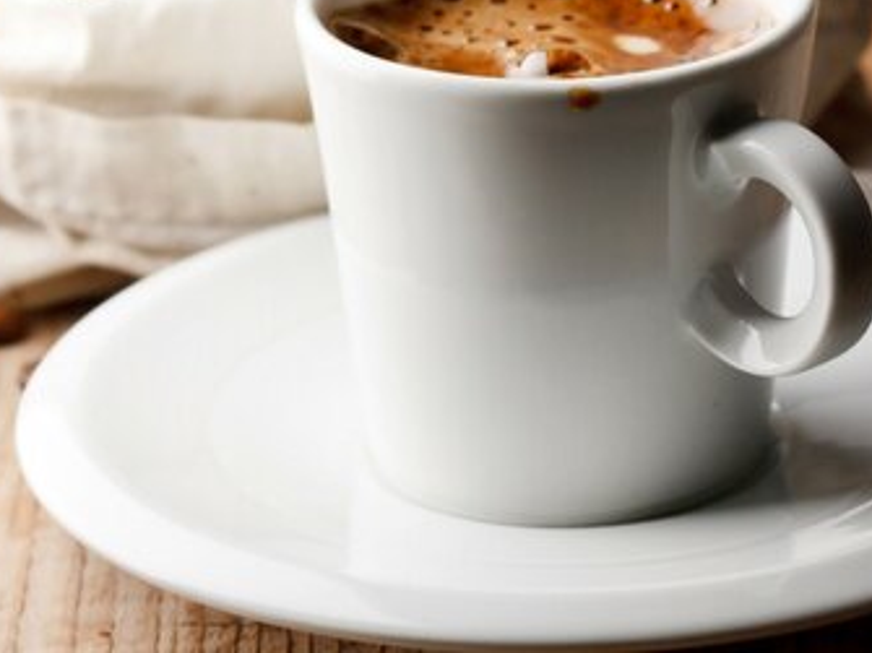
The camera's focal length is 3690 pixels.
Relative to the camera, the cup handle sits at a depth of 44.1 centimeters.
The camera's distance to the white coffee cup comes out to 45.7 centimeters.
